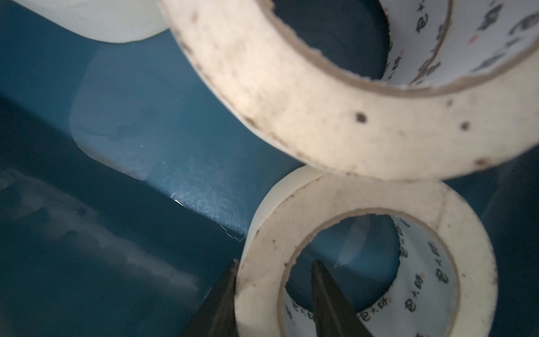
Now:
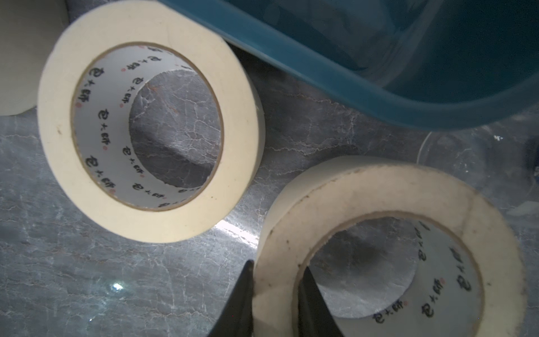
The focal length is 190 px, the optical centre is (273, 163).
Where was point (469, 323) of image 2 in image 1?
moved
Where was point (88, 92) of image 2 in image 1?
out of view
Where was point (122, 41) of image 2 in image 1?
out of view
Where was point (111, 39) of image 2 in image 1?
out of view
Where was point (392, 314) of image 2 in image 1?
moved
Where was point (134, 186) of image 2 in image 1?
out of view
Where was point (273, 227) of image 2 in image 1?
moved
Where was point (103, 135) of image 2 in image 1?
out of view
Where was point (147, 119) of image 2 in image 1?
out of view
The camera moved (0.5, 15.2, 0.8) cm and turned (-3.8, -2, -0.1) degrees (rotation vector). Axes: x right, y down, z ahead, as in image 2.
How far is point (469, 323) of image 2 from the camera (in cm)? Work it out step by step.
In image 1: it moved, so can't triangulate
Depth: about 8.6 cm
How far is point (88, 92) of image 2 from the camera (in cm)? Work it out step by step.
In image 1: out of view, so can't triangulate
Depth: about 10.0 cm
